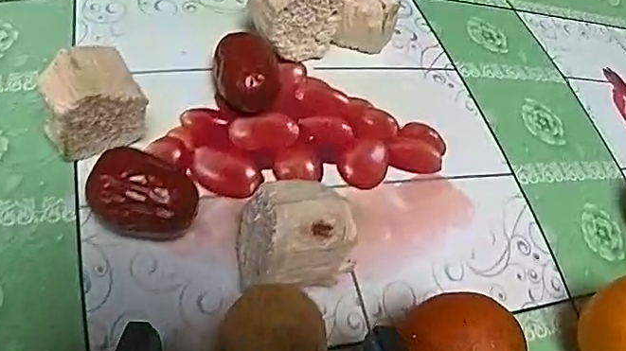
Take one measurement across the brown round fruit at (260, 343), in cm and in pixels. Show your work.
Actual size: about 2.3 cm
Edges: (216, 343), (327, 343)
Size in pixels = 327 - 216 = 111 px
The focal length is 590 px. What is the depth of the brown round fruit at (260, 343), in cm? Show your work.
Depth = focal length * actual size / size in pixels = 590 * 2.3 / 111 = 12.2 cm
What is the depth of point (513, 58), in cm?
22.2
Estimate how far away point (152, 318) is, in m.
0.134
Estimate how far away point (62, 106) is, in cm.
13.4
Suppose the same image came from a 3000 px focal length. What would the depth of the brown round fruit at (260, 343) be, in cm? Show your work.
Depth = focal length * actual size / size in pixels = 3000 * 2.3 / 111 = 62.2 cm
